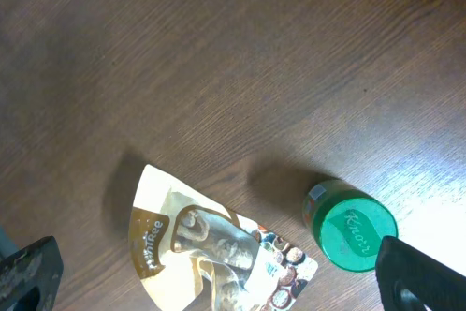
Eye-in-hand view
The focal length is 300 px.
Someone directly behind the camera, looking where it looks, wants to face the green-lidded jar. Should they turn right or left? right
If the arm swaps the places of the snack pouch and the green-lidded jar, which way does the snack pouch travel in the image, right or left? right
